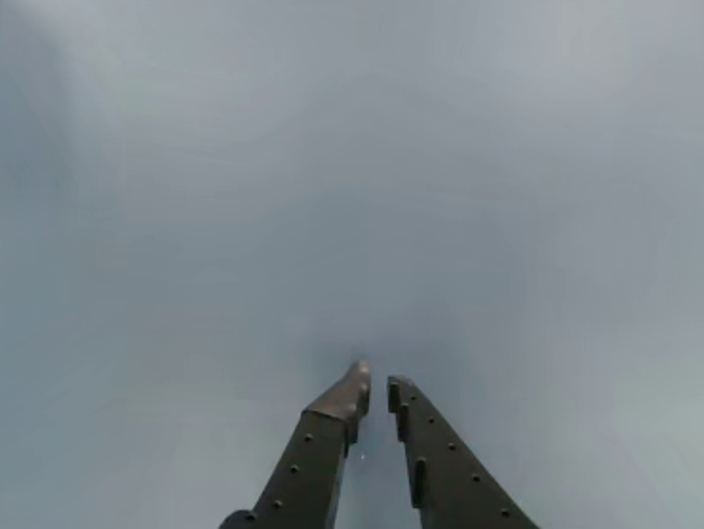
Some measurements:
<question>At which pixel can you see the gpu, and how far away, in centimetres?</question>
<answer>Not in view</answer>
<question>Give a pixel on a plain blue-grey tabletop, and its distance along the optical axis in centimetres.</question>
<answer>(617, 162), 17 cm</answer>
